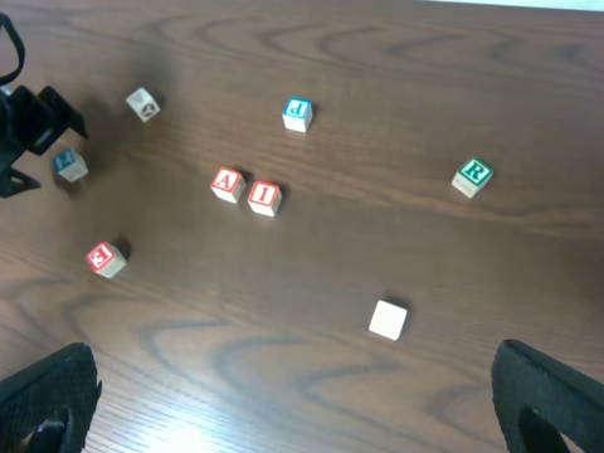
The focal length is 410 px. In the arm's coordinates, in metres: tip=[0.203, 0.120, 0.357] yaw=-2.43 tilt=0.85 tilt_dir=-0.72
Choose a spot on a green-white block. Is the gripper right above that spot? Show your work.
Green-white block: at (475, 174)
Going straight down, the gripper lands at: (345, 397)
Offset right in the image ~ 0.161 m
Offset up in the image ~ 0.236 m
Image right, in the arm's axes = (cos(yaw), sin(yaw)) = (cos(-2.43), sin(-2.43)) = (-0.757, -0.653)
Image up, in the arm's axes = (-sin(yaw), cos(yaw)) = (0.653, -0.757)
Move = offset right * image right + offset up * image up = 0.161 * (-0.757, -0.653) + 0.236 * (0.653, -0.757) = (0.032, -0.284) m
Target = tip + move = (0.203, 0.120) + (0.032, -0.284) = (0.235, -0.164) m
Distance to move = sqrt(0.032**2 + (-0.284)**2) = 0.286 m
Lined up (within 0.02 m)? 0.286 >= 0.02, so no
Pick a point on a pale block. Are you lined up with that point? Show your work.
Pale block: at (229, 184)
Going straight down, the gripper lands at: (345, 397)
Offset right in the image ~ -0.129 m
Offset up in the image ~ 0.244 m
Image right, in the arm's axes = (cos(yaw), sin(yaw)) = (cos(-2.43), sin(-2.43)) = (-0.757, -0.653)
Image up, in the arm's axes = (-sin(yaw), cos(yaw)) = (0.653, -0.757)
Move = offset right * image right + offset up * image up = -0.129 * (-0.757, -0.653) + 0.244 * (0.653, -0.757) = (0.257, -0.100) m
Target = tip + move = (0.203, 0.120) + (0.257, -0.100) = (0.460, 0.020) m
Distance to move = sqrt(0.257**2 + (-0.100)**2) = 0.276 m
Lined up (within 0.02 m)? 0.276 >= 0.02, so no
